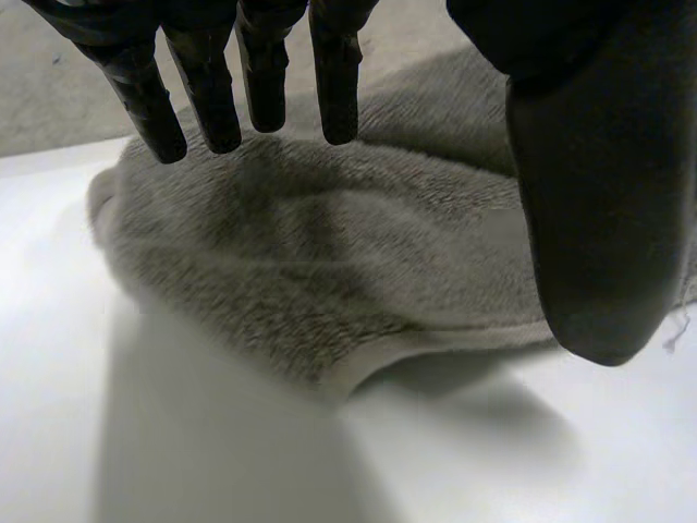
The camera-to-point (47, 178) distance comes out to 18 inches.
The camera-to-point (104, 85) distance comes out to 21 inches.
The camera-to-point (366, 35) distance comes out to 26 inches.
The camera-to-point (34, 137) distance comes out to 21 inches.
